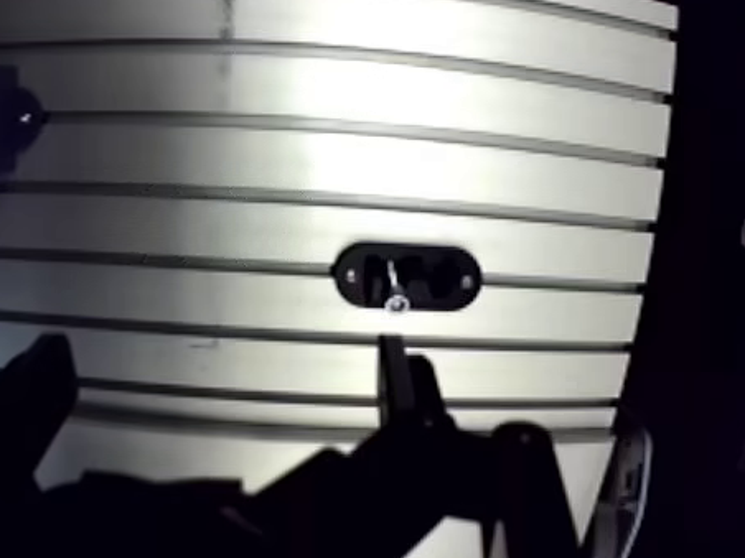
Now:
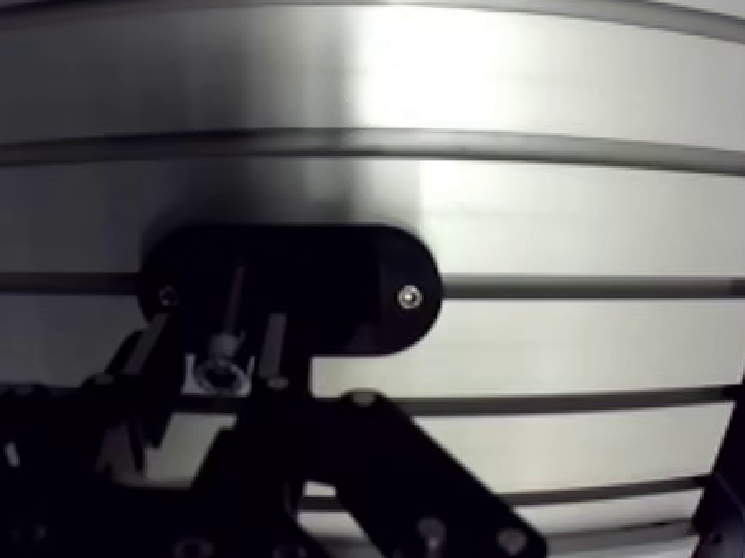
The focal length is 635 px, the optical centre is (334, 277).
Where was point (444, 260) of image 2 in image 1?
[483, 266]
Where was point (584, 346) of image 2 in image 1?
[547, 315]
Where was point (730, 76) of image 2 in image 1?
[624, 180]
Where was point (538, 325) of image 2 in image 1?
[524, 302]
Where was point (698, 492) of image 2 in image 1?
[613, 411]
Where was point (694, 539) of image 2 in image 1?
[613, 438]
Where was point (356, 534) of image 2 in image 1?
hidden
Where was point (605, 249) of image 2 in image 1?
[558, 264]
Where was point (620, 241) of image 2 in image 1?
[565, 260]
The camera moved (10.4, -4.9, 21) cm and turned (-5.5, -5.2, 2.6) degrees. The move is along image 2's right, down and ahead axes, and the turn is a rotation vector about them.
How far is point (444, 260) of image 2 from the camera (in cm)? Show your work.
Match in image 1: (483, 266)
Lens distortion: small
Without the rotation = (483, 266) rotated by (5.5, 5.2, -2.6) degrees = (545, 195)
Shift in x = 545 - 444 = 101 px
Pixels from centre = 545 - 334 = 211 px
Depth = (focal length * move right - pixels from centre * move ahead) / shift = (635 * 10.4 - 211 * 21) / 101 = (6604 - 4431) / 101 = 2173 / 101 = 21.5 cm
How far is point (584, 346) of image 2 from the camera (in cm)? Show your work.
Match in image 1: (547, 315)
Lens distortion: too large to triangulate
Depth by eye ≈ 22.6 cm
